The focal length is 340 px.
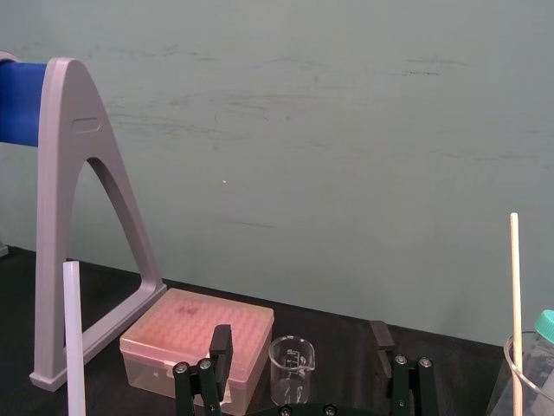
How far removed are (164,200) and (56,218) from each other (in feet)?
1.584

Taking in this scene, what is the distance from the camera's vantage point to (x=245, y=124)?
645mm

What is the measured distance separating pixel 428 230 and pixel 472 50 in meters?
0.300

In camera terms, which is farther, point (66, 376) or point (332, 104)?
point (332, 104)

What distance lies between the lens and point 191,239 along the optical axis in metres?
0.771

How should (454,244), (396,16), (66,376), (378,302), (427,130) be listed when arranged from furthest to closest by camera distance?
(378,302) > (454,244) > (427,130) > (396,16) > (66,376)

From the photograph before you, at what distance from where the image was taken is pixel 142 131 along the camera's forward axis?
0.708 metres

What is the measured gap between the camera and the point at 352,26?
0.544m

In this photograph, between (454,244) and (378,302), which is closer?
(454,244)

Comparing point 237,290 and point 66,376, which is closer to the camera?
point 66,376

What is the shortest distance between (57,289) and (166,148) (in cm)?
46.6

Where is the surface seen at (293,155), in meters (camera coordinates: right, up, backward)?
(0.024, 0.109, -0.643)

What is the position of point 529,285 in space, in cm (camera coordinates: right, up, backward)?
(45.0, -13.0, -61.0)

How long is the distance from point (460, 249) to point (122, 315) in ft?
1.852

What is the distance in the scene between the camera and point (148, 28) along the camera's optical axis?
0.628 metres

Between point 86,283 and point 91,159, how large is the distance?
0.219 m

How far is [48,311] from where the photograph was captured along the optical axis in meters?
0.287

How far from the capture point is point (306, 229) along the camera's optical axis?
0.688 meters

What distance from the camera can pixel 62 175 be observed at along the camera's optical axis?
0.276 meters

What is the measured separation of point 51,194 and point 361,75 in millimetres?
484

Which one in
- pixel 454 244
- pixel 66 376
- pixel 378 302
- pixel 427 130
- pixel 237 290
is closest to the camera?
pixel 66 376

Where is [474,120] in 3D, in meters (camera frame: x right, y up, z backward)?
(0.313, 0.151, -0.545)

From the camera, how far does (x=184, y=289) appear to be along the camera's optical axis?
1.466 ft
